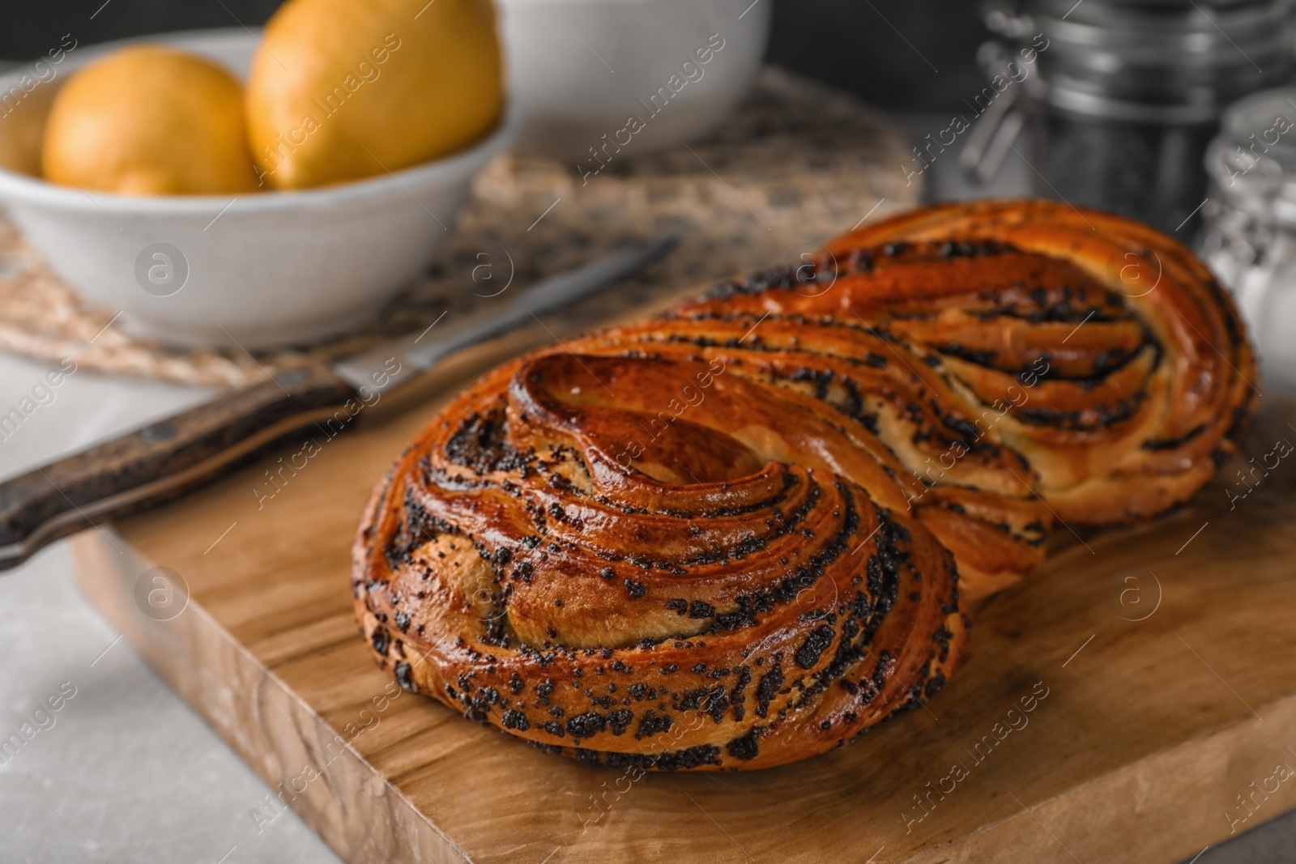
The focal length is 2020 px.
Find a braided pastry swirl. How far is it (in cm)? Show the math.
Position in the image: (794, 486)
Opposite edges: (379, 654), (1234, 311)
Size in the image = √((1234 − 379)² + (654 − 311)²) = 921 px
True size ≈ 22.8 cm
Distance = focal length × true size / size in the image = 2020 × 22.8 / 921 = 50.0 cm
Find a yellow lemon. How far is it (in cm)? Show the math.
Position in the image: (148, 125)
Opposite edges: (47, 123), (244, 129)
Size in the image = √((244 − 47)² + (129 − 123)²) = 197 px
True size ≈ 6.3 cm
Distance = focal length × true size / size in the image = 2020 × 6.3 / 197 = 64.6 cm
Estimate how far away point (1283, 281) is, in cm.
62.6
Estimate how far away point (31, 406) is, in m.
0.667
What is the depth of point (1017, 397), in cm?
53.4
